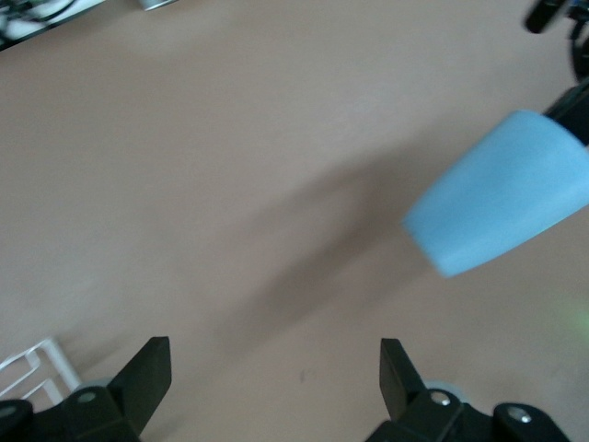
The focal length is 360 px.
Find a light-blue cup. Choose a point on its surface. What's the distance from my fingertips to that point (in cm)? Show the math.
Where the fingertips would meet: at (275, 359), depth: about 16.4 cm
Light-blue cup: at (522, 180), depth: about 22.7 cm
Ahead = object depth - fingertip depth = 22.7 - 16.4 = 6.3 cm
Right of the fingertips: about 15.4 cm
Down from the fingertips: about -9.1 cm
Distance = sqrt(ahead^2 + right^2 + down^2) = sqrt(6.3^2 + 15.4^2 + (-9.1)^2) = 19.0 cm
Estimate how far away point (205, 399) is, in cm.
57.6
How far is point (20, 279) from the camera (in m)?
0.531
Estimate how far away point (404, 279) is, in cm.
63.6
